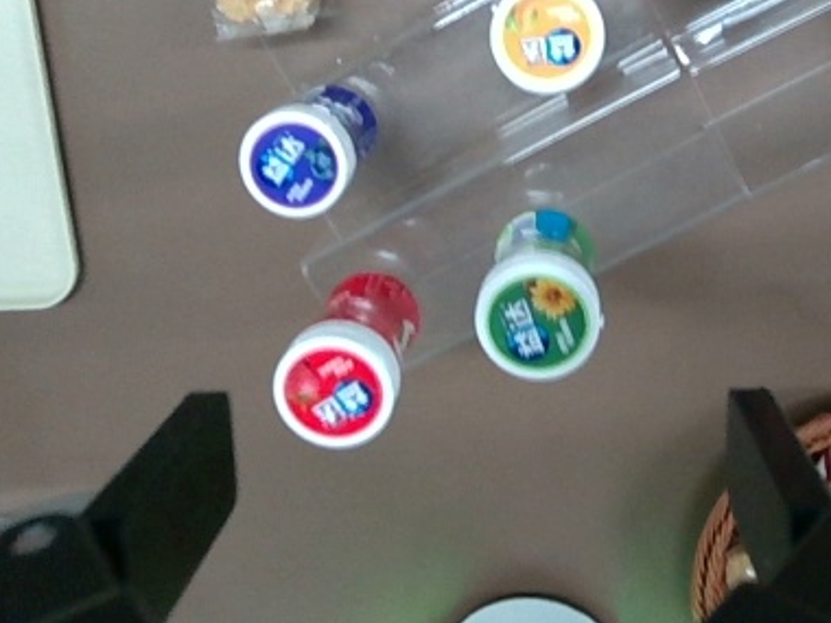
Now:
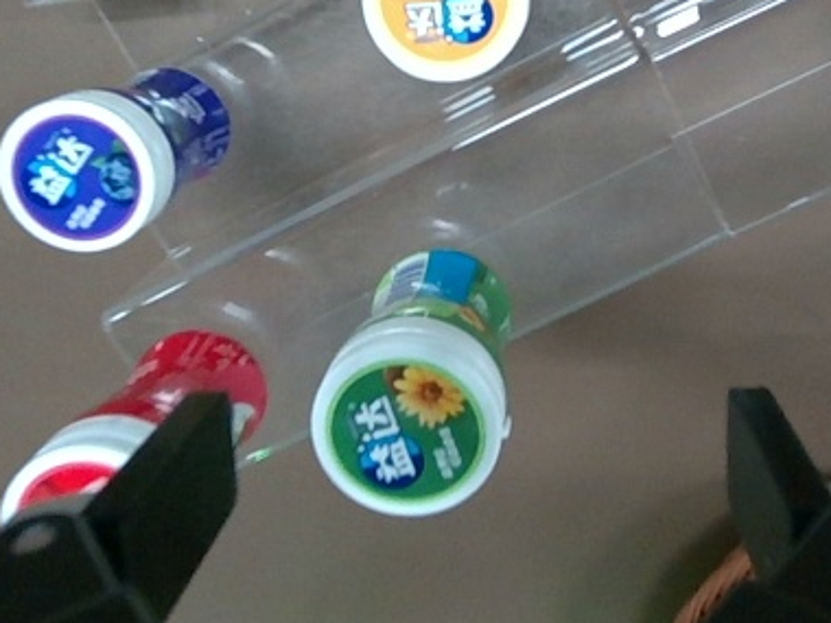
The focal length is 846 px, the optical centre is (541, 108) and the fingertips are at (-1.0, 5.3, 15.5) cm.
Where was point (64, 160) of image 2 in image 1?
[285, 153]
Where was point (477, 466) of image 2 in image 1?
[583, 345]
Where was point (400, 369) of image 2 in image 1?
[533, 280]
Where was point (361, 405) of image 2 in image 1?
[508, 304]
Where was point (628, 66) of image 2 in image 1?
[673, 78]
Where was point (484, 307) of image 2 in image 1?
[578, 247]
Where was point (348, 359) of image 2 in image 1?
[498, 275]
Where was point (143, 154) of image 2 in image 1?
[339, 147]
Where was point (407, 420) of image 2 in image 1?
[538, 314]
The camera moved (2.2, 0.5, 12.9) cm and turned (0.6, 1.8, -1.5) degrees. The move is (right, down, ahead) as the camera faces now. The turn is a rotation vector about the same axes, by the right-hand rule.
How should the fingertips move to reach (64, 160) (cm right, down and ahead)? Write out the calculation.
In image 1: (285, 153)
Lens distortion: small
Corrected for the turn = (285, 153) rotated by (-0.6, -1.8, 1.5) degrees = (254, 155)
Parallax in x = 254 − 64 = 190 px
Pixels from centre = 254 − 541 = -287 px
Depth = (focal length × move right − pixels from centre × move ahead) ÷ parallax = (846 × 2.2 − (-287) × 12.9) ÷ 190 = (1861.2 − (-3702.3)) ÷ 190 = 5563.5 ÷ 190 = 29.3 cm
Right of the camera ≈ -16.7 cm
Down from the camera ≈ 1.8 cm
From the fingertips = (right, down, depth) − fingertips = (-16.7, 1.8, 29.3) − (-1.0, 5.3, 15.5) = (-15.7, -3.5, 13.8) cm
Would closing now pinch that exact spot? no
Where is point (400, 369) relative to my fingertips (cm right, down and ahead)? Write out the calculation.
In image 1: (533, 280)
Lens distortion: small
Corrected for the turn = (533, 280) rotated by (-0.6, -1.8, 1.5) degrees = (502, 289)
Parallax in x = 502 − 400 = 102 px
Pixels from centre = 502 − 541 = -39 px
Depth = (focal length × move right − pixels from centre × move ahead) ÷ parallax = (846 × 2.2 − (-39) × 12.9) ÷ 102 = (1861.2 − (-503.1)) ÷ 102 = 2364.3 ÷ 102 = 23.2 cm
Right of the camera = (x − centre x) × depth ÷ focal length = (400 − 541) × 23.2 ÷ 846 = -3.9 cm
Down from the camera = (y − centre y) × depth ÷ focal length = (369 − 108) × 23.2 ÷ 846 = 7.2 cm
From the fingertips = (right, down, depth) − fingertips = (-3.9, 7.2, 23.2) − (-1.0, 5.3, 15.5) = (-2.9, 1.9, 7.7) cm
Would closing now pinch that exact spot? no
